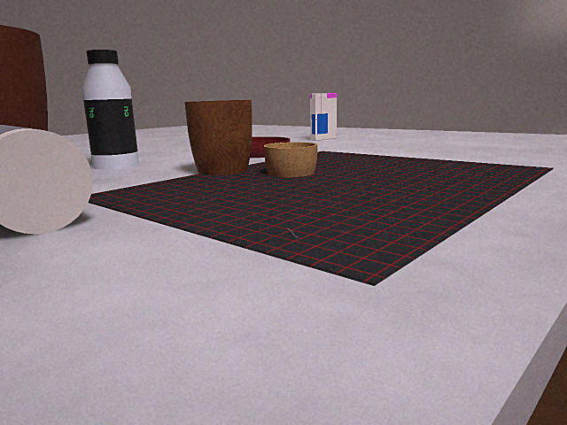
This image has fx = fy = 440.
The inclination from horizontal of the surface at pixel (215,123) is 88 deg.
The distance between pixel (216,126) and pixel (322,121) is 33.4cm.
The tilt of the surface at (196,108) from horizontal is 90 deg.
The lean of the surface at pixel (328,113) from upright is 0 deg.
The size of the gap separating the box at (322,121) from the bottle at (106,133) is 29.4cm.
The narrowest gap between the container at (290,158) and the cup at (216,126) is 1.7cm.
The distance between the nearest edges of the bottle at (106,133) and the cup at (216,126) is 8.6cm.
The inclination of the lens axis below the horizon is 15 deg.
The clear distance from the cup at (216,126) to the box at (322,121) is 26.4cm.
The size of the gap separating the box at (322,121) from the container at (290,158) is 27.6cm.
